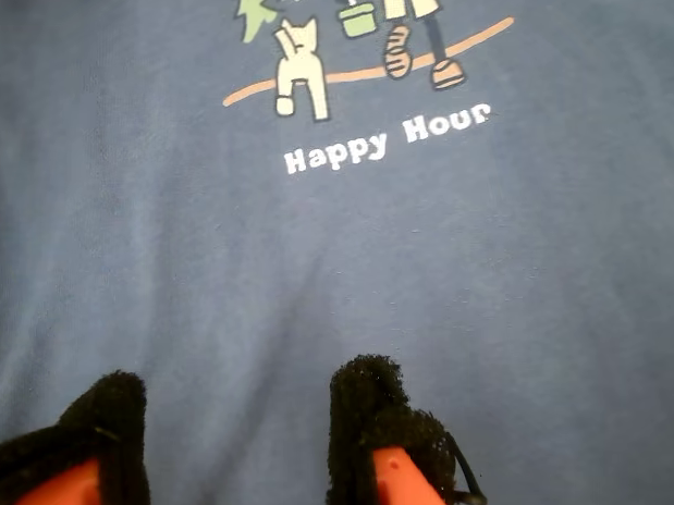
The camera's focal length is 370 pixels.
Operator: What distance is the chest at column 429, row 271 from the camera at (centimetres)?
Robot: The chest at column 429, row 271 lies at roughly 12.9 cm from the camera.
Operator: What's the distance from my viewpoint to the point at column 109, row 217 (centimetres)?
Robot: The point at column 109, row 217 sits 14.3 cm from the camera.
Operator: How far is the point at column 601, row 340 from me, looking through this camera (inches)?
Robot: The camera is separated from the point at column 601, row 340 by 4.7 in.
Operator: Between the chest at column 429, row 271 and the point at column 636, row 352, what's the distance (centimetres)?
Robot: distance from the chest at column 429, row 271 to the point at column 636, row 352 is roughly 6.5 cm
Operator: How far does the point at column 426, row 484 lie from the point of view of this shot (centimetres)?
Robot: From the viewpoint of this photo, the point at column 426, row 484 is 7.4 cm away.
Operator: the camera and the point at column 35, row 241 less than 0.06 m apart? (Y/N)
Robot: N
